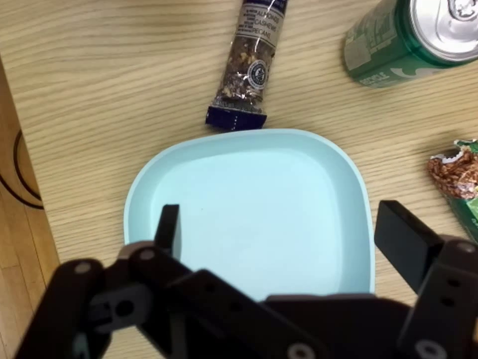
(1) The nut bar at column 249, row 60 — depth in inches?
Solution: 10.6 inches
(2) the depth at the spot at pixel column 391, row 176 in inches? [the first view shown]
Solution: 12.3 inches
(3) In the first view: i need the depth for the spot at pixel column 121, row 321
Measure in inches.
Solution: 4.4 inches
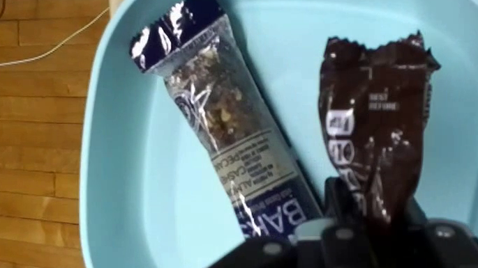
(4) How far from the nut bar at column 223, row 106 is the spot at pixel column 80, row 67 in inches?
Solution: 43.6 inches
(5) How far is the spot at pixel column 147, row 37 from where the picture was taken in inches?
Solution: 9.3 inches
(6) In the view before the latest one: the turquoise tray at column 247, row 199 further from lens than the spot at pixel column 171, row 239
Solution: Yep
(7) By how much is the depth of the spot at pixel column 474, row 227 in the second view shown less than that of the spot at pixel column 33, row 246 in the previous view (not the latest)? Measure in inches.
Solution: 34.9 inches
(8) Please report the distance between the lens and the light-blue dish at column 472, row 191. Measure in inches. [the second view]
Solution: 8.1 inches
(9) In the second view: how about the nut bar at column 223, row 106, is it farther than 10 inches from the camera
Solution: Nope
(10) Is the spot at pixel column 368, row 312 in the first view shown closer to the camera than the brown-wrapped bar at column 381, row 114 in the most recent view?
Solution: Yep
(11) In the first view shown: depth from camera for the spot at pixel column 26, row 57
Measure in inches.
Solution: 11.0 inches
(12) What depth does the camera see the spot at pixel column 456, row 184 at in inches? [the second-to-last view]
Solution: 11.5 inches
